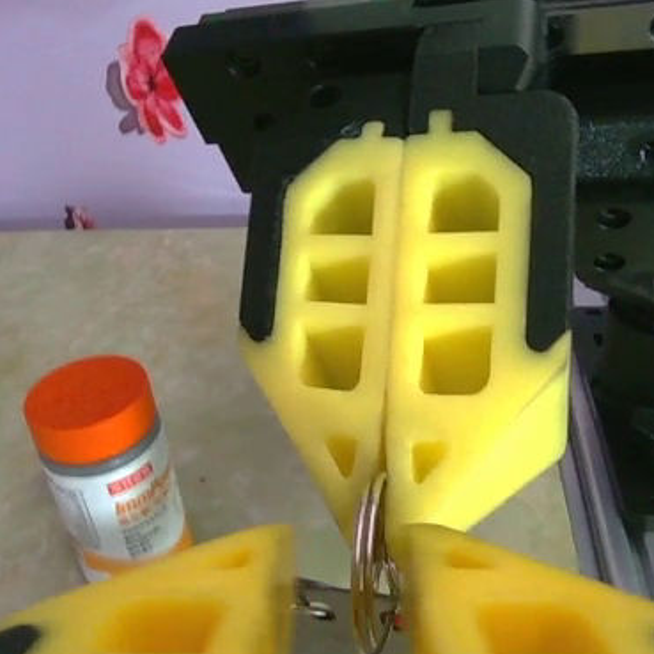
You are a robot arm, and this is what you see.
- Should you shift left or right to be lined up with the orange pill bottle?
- Left.
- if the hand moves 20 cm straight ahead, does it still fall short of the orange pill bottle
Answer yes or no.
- No.
